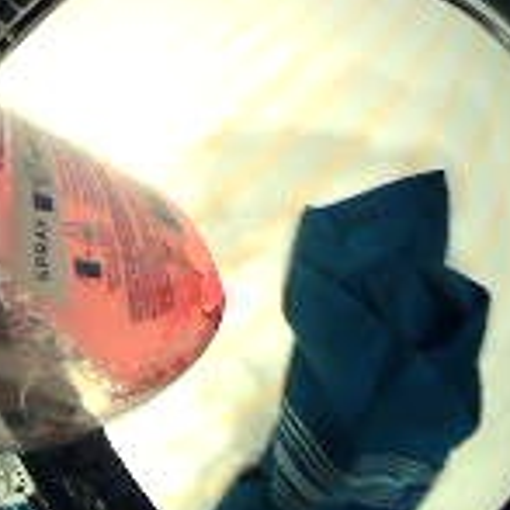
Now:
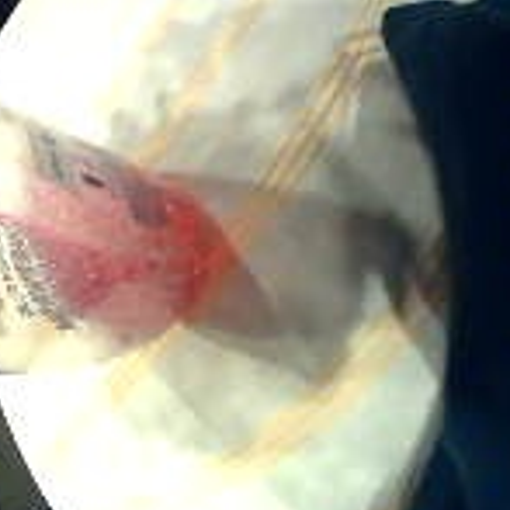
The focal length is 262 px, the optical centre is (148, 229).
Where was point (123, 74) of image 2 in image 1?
[190, 164]
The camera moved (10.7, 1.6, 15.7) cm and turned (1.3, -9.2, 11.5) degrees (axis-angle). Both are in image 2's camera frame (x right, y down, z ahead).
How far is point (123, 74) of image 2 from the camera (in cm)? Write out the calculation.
Same point in image 1: (190, 164)
Lens distortion: too large to triangulate
Depth ~ 16.5 cm
